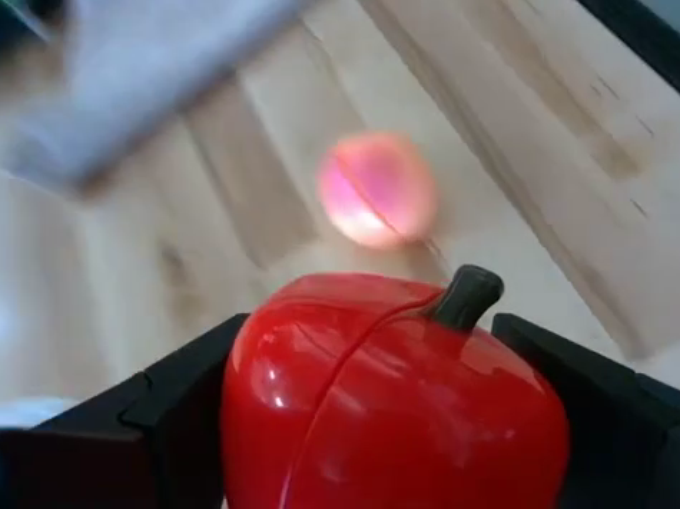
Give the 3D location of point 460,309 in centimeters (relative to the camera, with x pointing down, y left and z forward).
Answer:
(0.9, -1.9, 7.3)

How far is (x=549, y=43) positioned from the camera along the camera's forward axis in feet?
0.791

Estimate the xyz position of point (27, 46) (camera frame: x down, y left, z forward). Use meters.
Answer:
(-0.162, 0.242, 0.358)

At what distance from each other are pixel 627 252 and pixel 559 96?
0.282 ft

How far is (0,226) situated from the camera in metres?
0.296

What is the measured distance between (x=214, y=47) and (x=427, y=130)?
0.462ft

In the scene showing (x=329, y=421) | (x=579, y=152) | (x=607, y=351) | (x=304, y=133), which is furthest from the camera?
(x=304, y=133)

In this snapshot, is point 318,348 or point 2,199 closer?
point 318,348

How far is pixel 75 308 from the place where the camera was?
10.15 inches

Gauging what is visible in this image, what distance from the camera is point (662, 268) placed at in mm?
189

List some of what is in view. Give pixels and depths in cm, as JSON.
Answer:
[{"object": "red toy pepper", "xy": [390, 403], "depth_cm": 6.0}]

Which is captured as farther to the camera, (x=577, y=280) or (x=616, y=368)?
(x=577, y=280)

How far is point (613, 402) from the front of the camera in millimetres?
67

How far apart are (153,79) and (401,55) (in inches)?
5.80

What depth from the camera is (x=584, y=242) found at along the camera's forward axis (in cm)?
20.0

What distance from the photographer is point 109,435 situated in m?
0.053

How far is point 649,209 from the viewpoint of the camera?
0.198 m

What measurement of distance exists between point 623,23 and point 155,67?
25.8 centimetres
